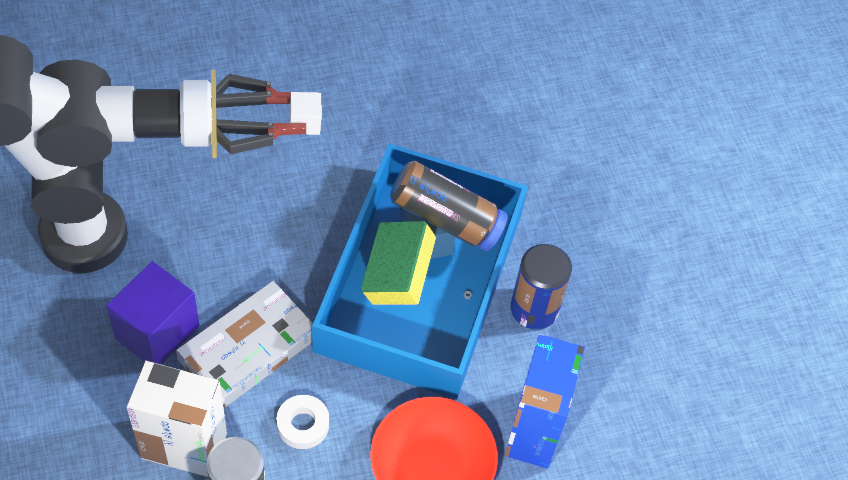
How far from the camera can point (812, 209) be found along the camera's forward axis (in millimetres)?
2036

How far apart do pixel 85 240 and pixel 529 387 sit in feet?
2.063

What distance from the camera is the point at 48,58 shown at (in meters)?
2.085

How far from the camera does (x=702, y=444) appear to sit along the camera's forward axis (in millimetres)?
1840

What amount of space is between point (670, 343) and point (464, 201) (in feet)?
1.120

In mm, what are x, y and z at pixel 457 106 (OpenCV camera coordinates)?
(49, -196, 2088)

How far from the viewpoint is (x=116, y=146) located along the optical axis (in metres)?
2.015

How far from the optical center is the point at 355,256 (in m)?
1.934

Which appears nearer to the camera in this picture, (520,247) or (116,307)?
(116,307)

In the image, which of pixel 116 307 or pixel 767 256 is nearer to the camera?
pixel 116 307

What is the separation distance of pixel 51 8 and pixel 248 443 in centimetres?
82.4

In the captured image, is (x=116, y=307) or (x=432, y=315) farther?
(x=432, y=315)

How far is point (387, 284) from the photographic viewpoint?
71.48 inches

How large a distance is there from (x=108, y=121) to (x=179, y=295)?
245 mm

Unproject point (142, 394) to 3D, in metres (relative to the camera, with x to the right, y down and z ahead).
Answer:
(-0.326, 0.179, 1.652)

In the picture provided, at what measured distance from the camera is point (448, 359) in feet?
6.152

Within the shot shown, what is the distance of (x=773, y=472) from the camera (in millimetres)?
1826
